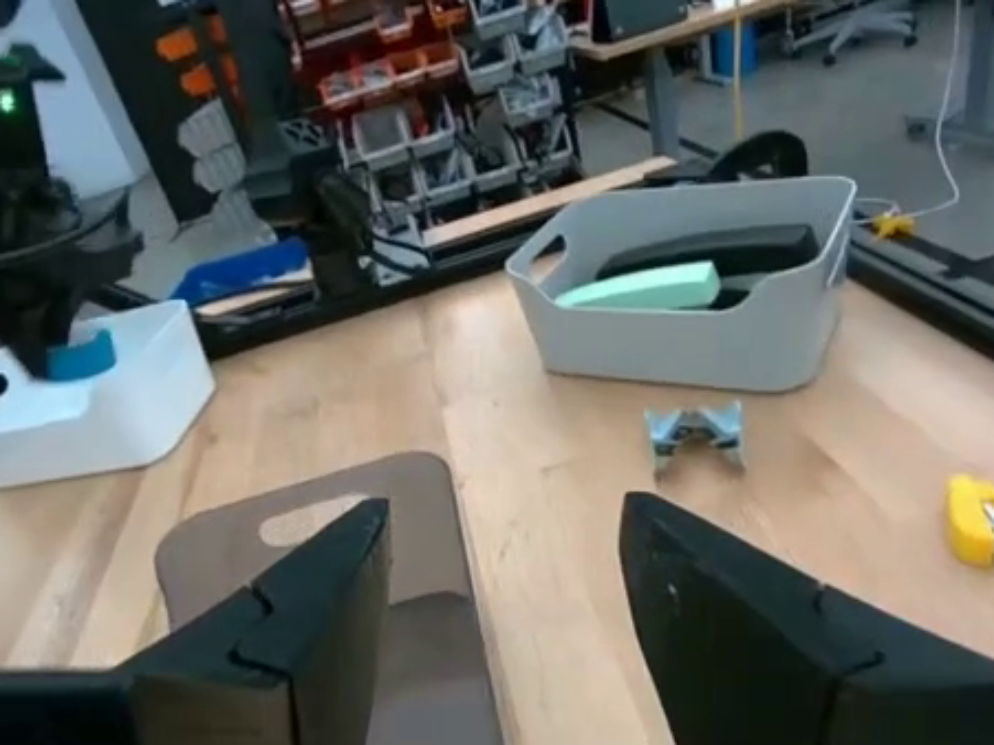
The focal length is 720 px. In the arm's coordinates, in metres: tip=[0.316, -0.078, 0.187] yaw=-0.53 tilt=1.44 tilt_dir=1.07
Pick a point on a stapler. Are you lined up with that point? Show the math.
Stapler: pixel (992, 532)
Where the gripper would land if lowered vertically: below the picture
Offset right in the picture ≈ 0.176 m
Offset up in the picture ≈ 0.139 m
Picture right, in the arm's axes = (cos(yaw), sin(yaw)) = (cos(-0.53), sin(-0.53)) = (0.863, -0.506)
Picture up, in the arm's axes = (-sin(yaw), cos(yaw)) = (0.506, 0.863)
Move = offset right × picture right + offset up × picture up = 0.176 × (0.863, -0.506) + 0.139 × (0.506, 0.863) = (0.222, 0.031) m
Goal = tip + move = (0.316, -0.078) + (0.222, 0.031) = (0.538, -0.047) m
Length of the move = √(0.222² + 0.031²) = 0.224 m
Lined up (within 0.02 m)? 0.224 ≥ 0.02, so no
